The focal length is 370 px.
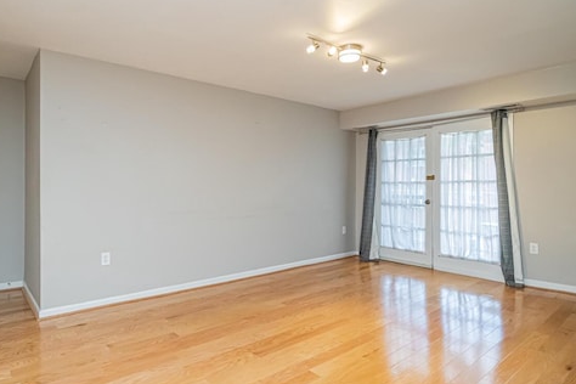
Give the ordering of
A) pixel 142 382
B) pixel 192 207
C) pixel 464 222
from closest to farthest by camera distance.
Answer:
pixel 142 382 → pixel 192 207 → pixel 464 222

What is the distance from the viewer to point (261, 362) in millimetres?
2494

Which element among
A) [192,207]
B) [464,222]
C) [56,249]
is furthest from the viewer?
[464,222]

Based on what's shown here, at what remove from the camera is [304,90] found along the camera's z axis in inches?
183

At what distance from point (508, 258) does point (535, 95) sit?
1872 millimetres

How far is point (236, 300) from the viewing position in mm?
3765

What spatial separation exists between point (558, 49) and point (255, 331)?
11.7 ft

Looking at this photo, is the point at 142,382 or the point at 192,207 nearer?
the point at 142,382

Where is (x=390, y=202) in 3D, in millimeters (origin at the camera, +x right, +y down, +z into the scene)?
(1567, 149, 5862)

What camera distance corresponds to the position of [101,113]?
11.0 feet

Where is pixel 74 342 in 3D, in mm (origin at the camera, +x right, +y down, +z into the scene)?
(-1612, 1128, 2668)

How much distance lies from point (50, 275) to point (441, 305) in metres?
3.71

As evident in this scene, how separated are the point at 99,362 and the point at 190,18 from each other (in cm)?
245

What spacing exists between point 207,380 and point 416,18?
2.80m

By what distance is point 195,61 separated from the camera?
341cm

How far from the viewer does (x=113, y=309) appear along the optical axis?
3.37 meters

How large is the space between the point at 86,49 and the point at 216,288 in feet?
9.16

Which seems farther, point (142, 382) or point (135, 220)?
point (135, 220)

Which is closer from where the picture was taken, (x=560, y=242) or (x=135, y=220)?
(x=135, y=220)

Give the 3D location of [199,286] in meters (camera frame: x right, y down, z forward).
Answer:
(-1.02, 1.07, 4.16)

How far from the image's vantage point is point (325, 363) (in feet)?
8.27

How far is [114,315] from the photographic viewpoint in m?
3.22

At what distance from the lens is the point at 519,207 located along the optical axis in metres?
4.60
